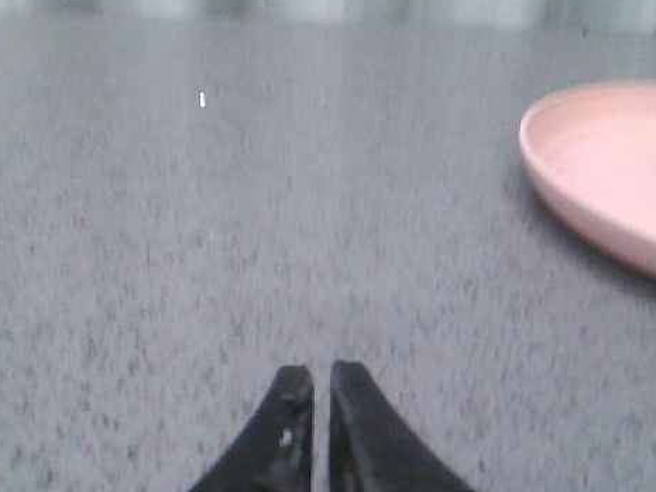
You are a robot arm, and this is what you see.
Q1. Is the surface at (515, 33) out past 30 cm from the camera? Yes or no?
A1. yes

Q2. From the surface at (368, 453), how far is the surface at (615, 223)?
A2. 19.3 cm or so.

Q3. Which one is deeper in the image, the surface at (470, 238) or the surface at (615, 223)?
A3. The surface at (470, 238) is the more distant one.

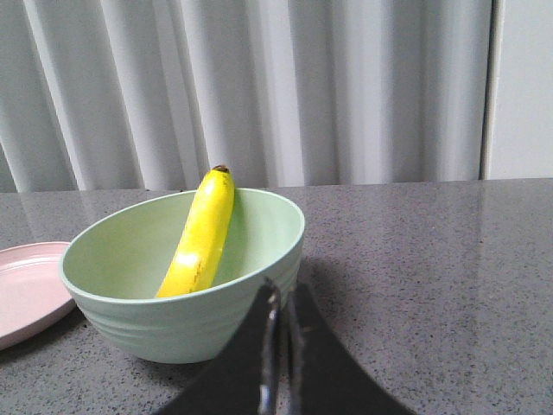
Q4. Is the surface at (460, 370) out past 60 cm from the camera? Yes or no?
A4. no

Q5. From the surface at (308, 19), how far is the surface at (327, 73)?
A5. 8.2 cm or so.

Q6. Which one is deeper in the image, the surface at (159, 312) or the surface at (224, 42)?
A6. The surface at (224, 42) is the more distant one.

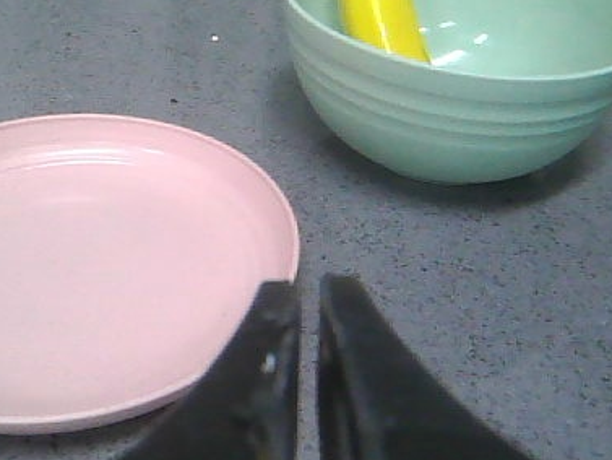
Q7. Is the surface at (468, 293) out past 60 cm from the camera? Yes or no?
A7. no

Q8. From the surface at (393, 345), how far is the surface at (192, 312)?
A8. 26.1 cm or so.

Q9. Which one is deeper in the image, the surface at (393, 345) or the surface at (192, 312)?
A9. The surface at (192, 312) is the more distant one.

